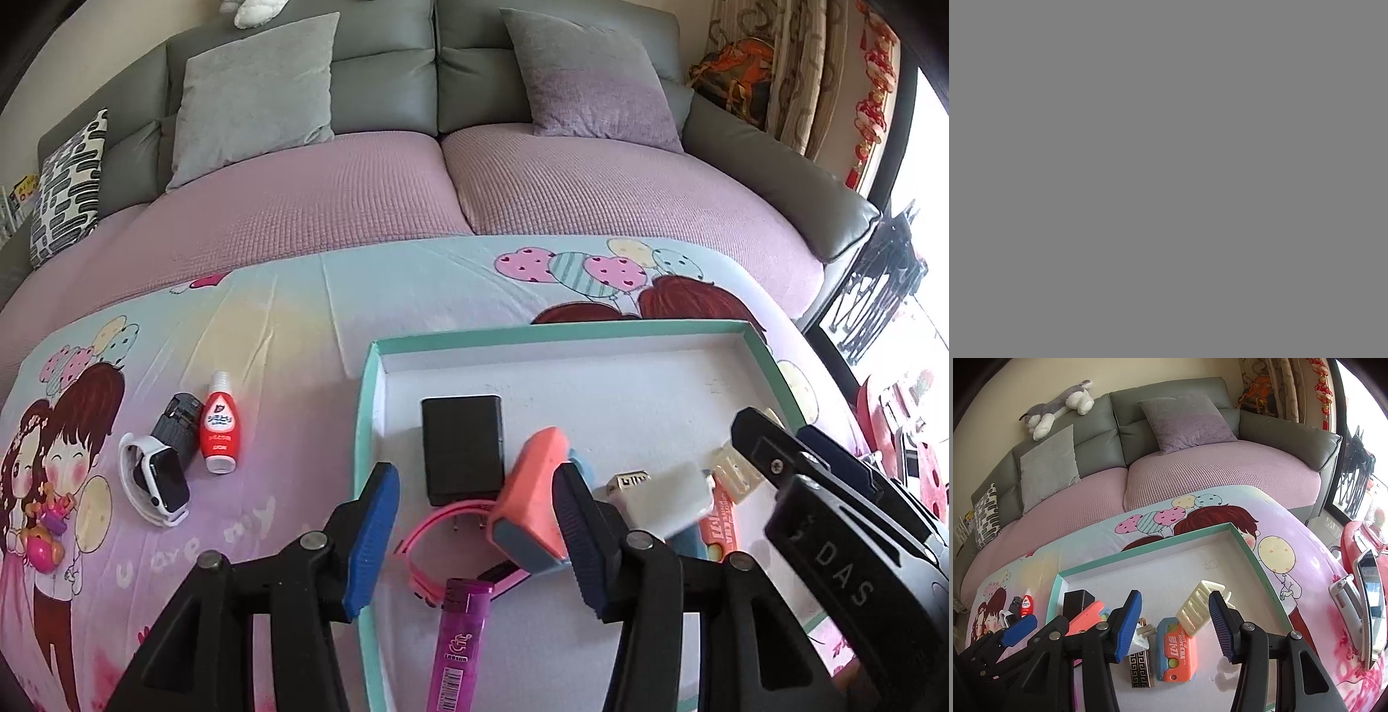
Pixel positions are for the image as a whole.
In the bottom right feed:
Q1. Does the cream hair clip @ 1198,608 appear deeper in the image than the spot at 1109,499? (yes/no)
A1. No

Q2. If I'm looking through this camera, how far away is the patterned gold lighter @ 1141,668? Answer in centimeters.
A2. 13.5 centimeters

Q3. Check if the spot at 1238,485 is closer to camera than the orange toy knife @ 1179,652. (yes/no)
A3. No

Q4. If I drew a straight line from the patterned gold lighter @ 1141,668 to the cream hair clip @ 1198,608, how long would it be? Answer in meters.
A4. 0.085 meters

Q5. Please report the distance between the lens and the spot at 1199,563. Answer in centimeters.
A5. 22.7 centimeters

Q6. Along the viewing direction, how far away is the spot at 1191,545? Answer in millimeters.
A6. 241 millimeters

